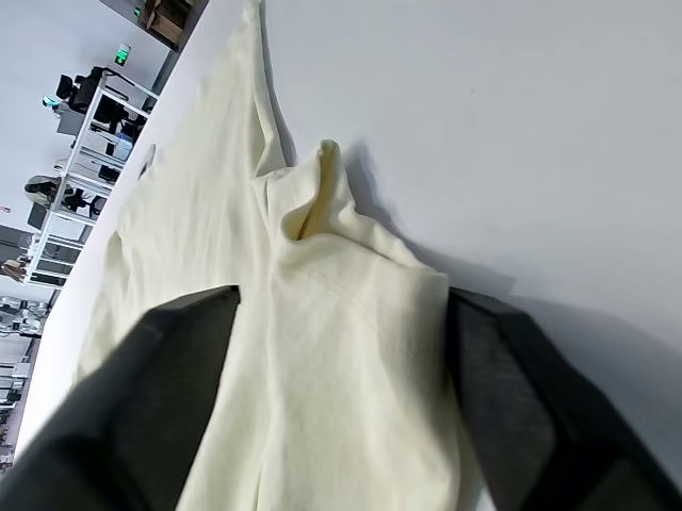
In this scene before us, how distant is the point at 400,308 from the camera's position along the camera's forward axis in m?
0.086

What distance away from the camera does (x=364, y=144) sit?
0.146 m

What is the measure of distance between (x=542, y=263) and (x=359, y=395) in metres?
0.063

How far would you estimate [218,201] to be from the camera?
233 mm

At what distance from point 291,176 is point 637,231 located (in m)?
0.112

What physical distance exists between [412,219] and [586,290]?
0.056m

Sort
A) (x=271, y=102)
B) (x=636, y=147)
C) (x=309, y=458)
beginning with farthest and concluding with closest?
(x=271, y=102)
(x=309, y=458)
(x=636, y=147)

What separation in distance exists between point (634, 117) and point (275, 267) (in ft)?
0.381

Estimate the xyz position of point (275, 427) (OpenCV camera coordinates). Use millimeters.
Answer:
(-24, 56, 118)

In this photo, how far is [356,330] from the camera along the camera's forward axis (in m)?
0.102

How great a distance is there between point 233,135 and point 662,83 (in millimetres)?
233

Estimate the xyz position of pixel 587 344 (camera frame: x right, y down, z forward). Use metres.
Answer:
(0.058, 0.016, 0.076)

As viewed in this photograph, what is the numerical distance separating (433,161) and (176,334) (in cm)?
9.9

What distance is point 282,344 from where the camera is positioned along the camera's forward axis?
0.427 ft

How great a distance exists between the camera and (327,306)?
0.382 ft

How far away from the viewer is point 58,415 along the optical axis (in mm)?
57

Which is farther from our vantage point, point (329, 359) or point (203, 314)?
point (329, 359)

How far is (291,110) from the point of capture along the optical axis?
8.03 inches

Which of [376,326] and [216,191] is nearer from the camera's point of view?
[376,326]

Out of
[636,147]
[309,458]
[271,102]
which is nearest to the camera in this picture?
[636,147]

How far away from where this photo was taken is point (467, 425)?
76 mm

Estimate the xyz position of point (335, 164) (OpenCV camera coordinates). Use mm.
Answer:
(-2, -46, 136)

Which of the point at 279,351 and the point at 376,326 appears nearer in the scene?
the point at 376,326
